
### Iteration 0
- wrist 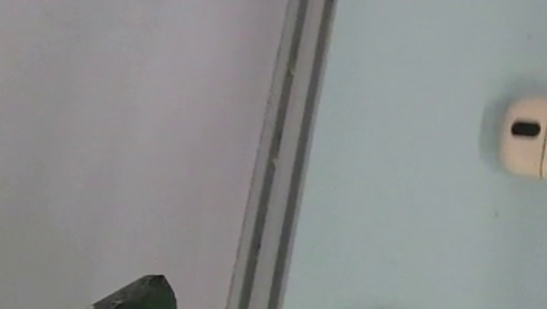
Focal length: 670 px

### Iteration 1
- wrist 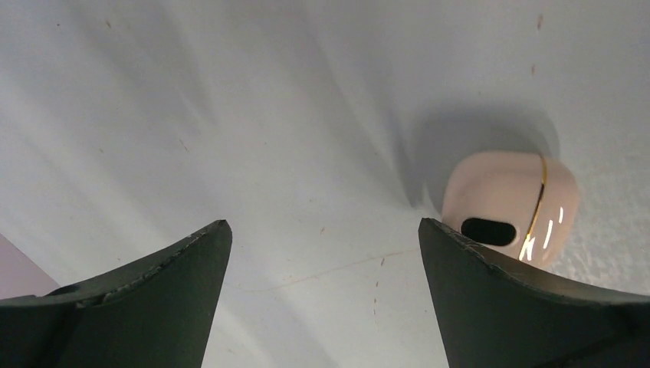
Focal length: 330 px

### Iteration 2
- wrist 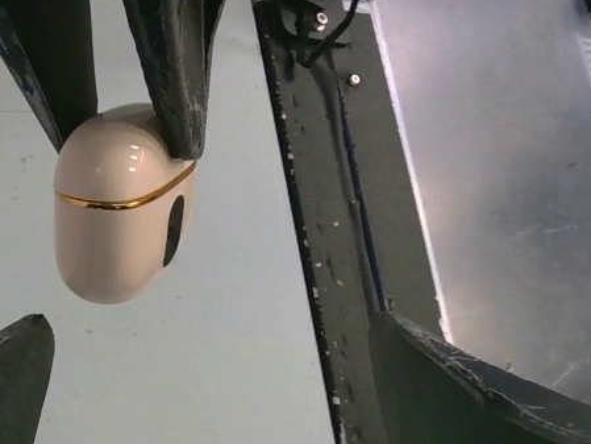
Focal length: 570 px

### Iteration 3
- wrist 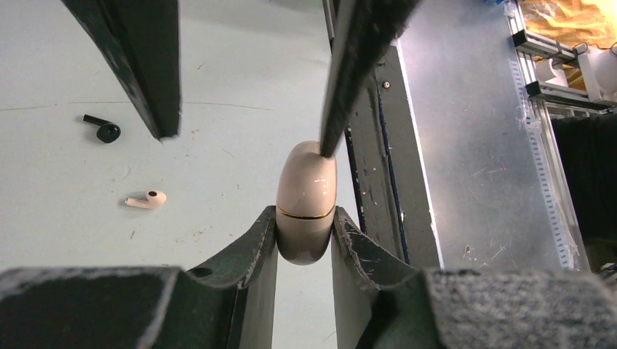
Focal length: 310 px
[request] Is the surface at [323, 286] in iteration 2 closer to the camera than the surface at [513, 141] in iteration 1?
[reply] No
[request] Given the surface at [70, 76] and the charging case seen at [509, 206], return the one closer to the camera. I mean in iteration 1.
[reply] The charging case seen at [509, 206]
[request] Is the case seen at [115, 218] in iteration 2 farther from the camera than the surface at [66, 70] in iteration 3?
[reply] No
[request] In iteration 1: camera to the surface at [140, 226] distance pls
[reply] 240 mm
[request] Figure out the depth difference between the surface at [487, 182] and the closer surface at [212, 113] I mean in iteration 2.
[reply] 157 mm
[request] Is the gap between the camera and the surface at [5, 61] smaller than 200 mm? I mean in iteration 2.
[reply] Yes
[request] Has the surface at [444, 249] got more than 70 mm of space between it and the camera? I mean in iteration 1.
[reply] Yes
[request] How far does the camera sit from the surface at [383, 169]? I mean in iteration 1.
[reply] 151 mm
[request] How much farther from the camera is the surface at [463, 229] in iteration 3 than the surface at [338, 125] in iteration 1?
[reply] 327 mm
